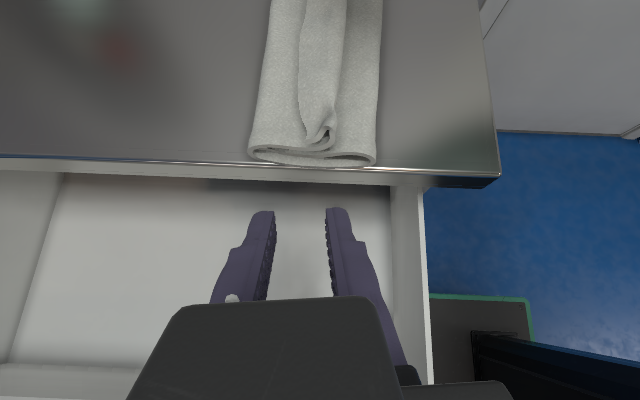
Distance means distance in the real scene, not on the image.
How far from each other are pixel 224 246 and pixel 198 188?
0.110 metres

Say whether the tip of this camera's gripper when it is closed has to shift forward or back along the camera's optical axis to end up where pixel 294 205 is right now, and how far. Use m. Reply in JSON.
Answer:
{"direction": "forward", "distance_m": 0.352}

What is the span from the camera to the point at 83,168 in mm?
282

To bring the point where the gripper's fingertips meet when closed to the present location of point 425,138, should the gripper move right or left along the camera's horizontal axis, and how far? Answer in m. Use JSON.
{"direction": "right", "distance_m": 0.100}

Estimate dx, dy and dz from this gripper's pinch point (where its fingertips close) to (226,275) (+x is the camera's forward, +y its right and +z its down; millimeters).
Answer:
(-58, -22, 14)

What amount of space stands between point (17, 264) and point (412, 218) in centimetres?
55.7

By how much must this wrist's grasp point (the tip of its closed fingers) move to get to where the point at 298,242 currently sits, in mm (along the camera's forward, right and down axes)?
(333, -24, 55)

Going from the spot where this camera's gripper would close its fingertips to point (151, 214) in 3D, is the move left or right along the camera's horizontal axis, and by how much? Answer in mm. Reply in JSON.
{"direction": "left", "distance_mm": 262}

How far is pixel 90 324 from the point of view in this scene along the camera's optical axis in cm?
46.2

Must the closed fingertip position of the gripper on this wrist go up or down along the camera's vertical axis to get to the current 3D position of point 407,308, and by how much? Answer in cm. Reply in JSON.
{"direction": "down", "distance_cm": 12.4}

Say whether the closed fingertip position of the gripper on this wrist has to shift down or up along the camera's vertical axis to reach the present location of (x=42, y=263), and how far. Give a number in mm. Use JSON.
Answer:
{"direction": "down", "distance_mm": 85}

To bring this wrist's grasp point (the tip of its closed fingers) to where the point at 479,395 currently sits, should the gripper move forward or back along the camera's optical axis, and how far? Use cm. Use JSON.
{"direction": "back", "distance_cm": 11.2}

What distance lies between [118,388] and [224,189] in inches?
11.56

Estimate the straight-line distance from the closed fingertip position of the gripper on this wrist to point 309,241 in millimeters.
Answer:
338

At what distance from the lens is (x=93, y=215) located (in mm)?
511

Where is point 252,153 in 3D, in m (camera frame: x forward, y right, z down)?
(0.254, -0.054, -0.037)

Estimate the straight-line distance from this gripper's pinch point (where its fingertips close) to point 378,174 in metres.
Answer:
0.121

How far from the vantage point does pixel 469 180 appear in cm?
27.2

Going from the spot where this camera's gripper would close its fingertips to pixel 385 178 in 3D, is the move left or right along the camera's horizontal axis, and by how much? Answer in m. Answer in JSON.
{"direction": "right", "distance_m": 0.067}

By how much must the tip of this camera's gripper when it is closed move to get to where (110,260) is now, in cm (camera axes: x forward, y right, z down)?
(32.2, -31.4, 8.1)
